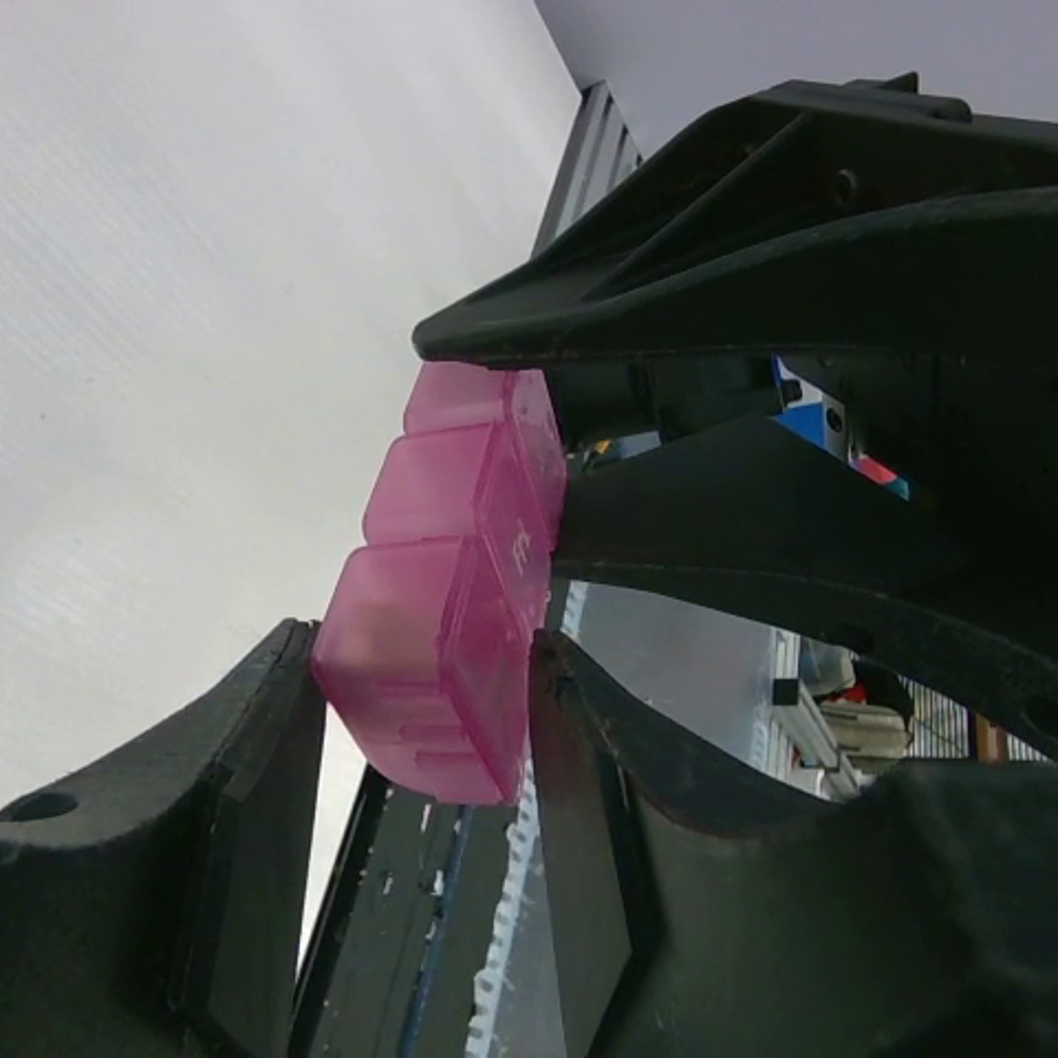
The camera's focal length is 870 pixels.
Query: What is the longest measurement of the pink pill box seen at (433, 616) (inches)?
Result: 3.0in
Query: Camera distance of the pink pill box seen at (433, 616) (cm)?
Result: 12.0cm
